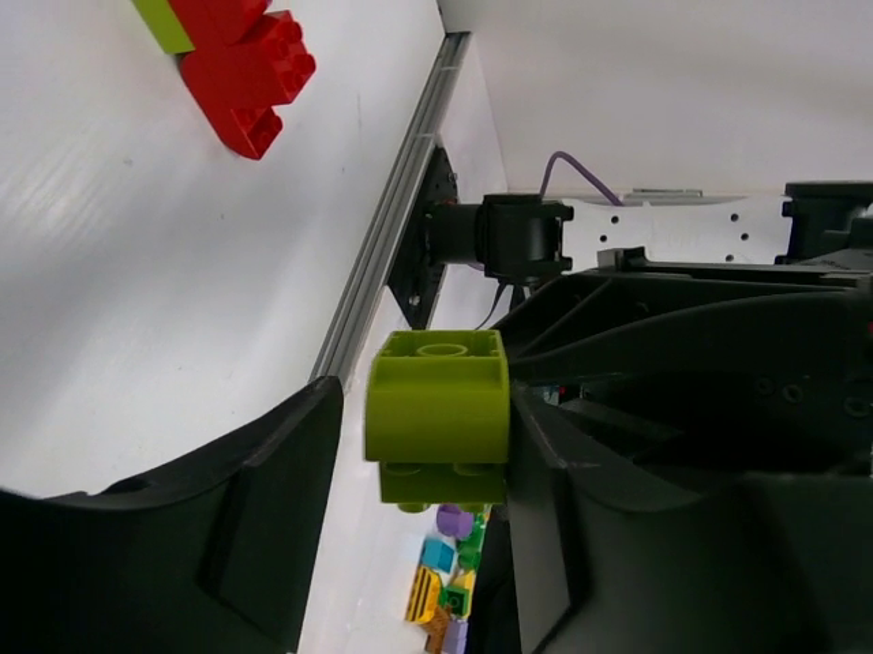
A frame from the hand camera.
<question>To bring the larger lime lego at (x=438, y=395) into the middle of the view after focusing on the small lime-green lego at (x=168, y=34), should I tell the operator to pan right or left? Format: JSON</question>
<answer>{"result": "right"}</answer>
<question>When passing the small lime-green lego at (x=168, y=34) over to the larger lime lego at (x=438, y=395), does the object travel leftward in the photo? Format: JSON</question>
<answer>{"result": "no"}</answer>
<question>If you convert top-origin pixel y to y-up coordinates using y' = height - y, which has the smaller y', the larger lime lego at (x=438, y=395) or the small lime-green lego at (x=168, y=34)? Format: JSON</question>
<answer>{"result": "the larger lime lego"}</answer>
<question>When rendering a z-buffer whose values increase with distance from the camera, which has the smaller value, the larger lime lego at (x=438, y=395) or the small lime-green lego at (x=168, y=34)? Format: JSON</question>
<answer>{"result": "the larger lime lego"}</answer>
